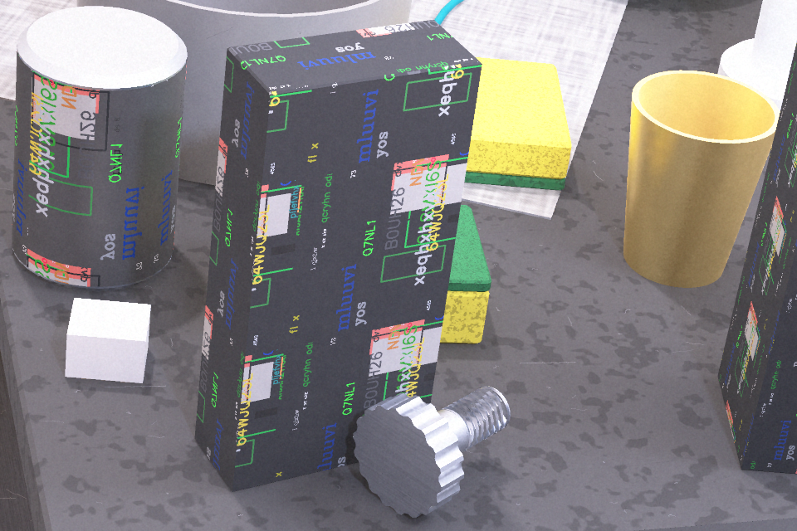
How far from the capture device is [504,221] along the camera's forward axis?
1.092 metres

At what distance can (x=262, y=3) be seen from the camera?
1212mm

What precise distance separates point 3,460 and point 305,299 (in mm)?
1367

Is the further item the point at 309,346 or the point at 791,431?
the point at 791,431

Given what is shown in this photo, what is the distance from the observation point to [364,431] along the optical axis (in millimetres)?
886

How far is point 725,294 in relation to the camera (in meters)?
1.058

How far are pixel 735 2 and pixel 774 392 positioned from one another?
477mm

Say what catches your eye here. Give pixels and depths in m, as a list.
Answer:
- box (329, 241): 0.841 m
- can (97, 147): 0.954 m

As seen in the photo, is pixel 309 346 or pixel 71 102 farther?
pixel 71 102

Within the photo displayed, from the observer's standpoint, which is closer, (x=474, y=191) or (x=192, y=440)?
(x=192, y=440)

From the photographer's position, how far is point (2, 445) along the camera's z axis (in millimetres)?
2180

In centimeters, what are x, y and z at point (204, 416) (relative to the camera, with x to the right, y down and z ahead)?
(-7.9, 6.2, 90.0)

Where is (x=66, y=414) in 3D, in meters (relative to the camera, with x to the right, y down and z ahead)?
(-0.138, 0.062, 0.919)

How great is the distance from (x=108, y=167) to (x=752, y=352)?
0.944 feet

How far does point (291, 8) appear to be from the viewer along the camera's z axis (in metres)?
1.210

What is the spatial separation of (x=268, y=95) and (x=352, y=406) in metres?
0.158

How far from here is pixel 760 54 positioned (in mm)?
1183

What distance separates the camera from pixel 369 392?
0.895 m
